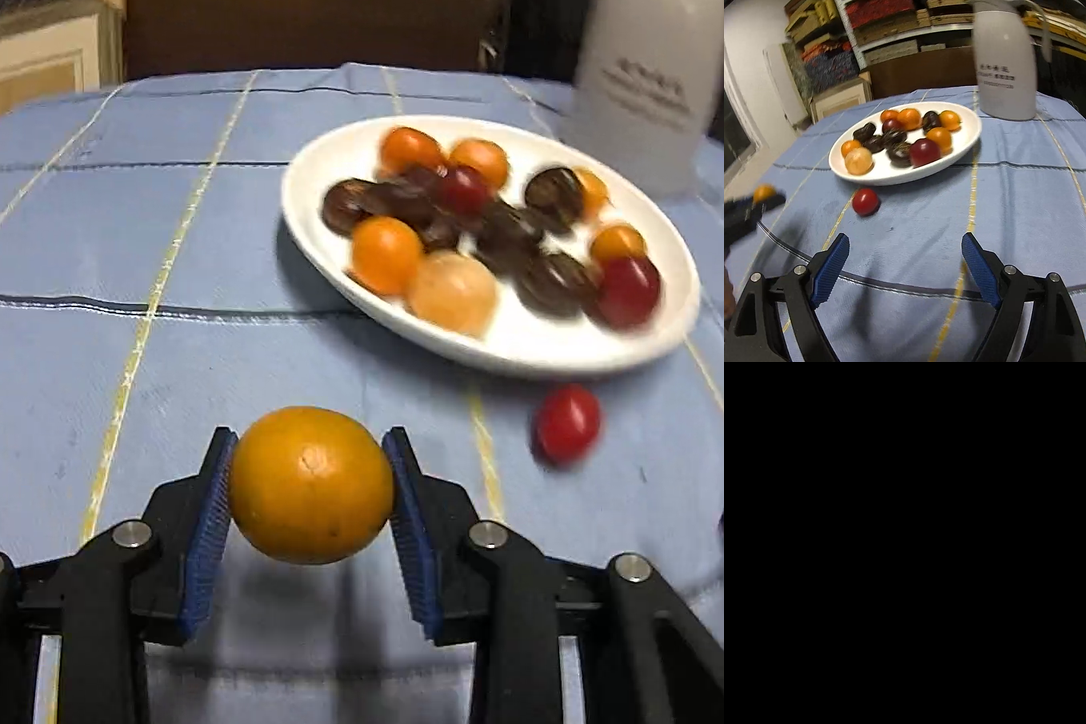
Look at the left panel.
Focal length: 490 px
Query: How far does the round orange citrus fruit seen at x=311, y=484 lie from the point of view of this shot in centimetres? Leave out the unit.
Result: 9.3
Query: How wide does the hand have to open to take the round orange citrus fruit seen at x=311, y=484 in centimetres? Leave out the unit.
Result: 3.6
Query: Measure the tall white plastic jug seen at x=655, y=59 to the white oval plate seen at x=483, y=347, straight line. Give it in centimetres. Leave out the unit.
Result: 32.9
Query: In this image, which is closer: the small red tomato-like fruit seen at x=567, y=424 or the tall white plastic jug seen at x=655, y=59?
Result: small red tomato-like fruit
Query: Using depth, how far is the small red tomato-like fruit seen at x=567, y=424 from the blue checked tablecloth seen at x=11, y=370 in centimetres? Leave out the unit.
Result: 25.9
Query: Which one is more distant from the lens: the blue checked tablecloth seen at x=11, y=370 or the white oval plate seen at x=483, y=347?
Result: blue checked tablecloth
